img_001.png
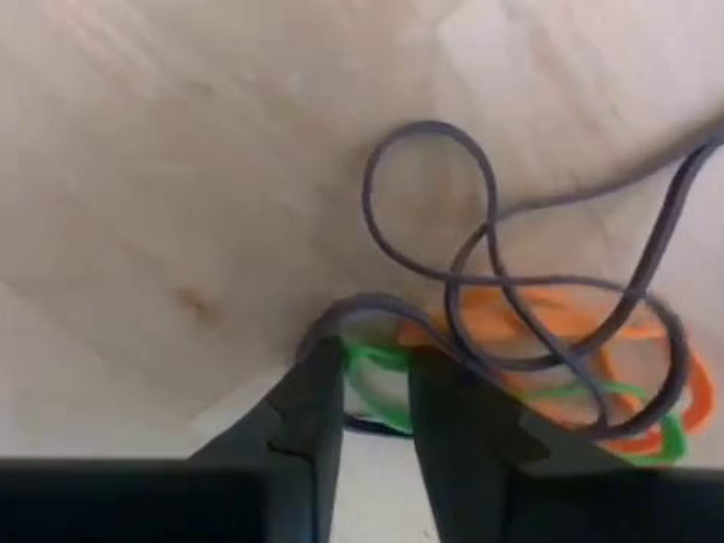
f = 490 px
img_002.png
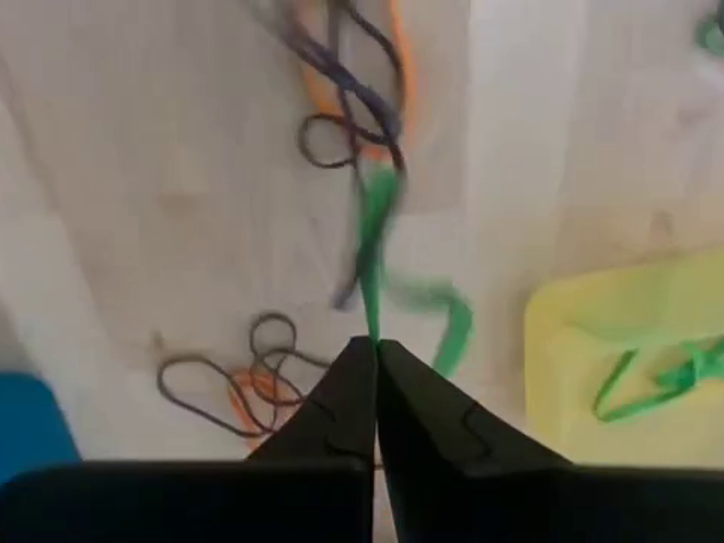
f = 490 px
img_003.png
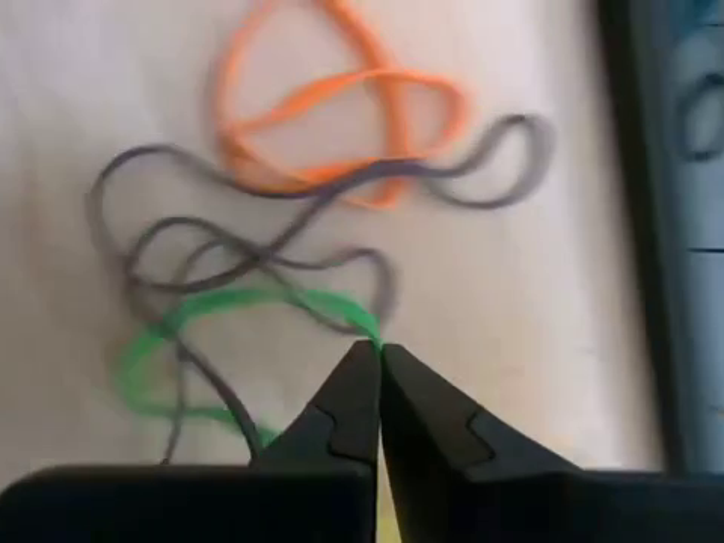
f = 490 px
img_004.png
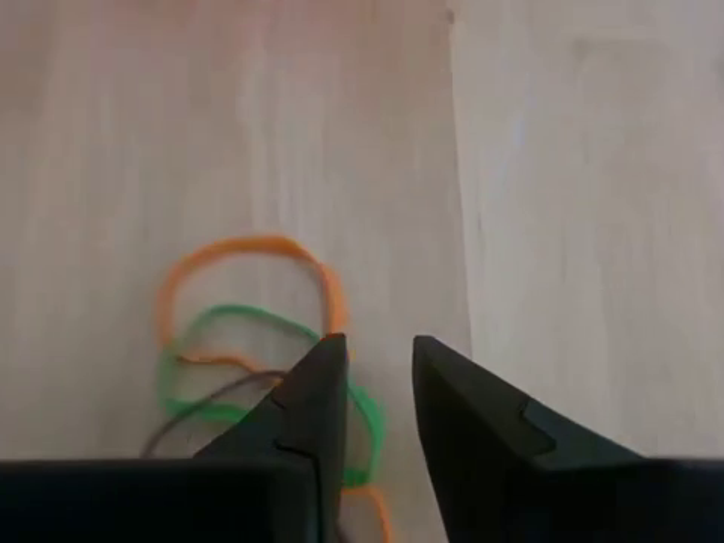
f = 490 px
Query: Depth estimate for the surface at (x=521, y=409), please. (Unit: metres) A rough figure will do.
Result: 0.07
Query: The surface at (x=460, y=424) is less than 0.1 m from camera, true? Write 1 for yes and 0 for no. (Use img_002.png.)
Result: 1
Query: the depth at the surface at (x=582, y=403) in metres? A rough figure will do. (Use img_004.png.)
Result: 0.16
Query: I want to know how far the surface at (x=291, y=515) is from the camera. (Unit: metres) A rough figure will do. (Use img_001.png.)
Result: 0.04
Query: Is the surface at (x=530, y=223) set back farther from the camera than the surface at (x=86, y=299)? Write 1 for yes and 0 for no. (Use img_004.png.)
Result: 1
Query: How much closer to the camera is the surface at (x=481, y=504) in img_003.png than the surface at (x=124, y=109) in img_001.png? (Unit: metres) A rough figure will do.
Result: 0.03
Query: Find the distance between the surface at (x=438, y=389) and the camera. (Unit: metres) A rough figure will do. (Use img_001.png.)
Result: 0.09
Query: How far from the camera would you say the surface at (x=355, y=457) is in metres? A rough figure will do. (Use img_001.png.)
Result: 0.12
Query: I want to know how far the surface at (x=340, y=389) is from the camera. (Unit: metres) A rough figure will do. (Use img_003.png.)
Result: 0.08
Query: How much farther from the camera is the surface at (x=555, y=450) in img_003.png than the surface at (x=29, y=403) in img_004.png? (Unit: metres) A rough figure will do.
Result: 0.08
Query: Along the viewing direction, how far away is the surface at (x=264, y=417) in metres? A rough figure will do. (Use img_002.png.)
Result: 0.29
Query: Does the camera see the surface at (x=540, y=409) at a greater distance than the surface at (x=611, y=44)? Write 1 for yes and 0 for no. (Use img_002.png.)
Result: 1
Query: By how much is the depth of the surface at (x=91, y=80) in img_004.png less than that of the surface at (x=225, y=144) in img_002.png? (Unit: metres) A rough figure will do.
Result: 0.05
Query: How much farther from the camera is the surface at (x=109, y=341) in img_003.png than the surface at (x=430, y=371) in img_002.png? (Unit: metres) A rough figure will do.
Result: 0.03
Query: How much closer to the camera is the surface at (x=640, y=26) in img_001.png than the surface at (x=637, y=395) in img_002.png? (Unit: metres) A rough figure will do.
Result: 0.22
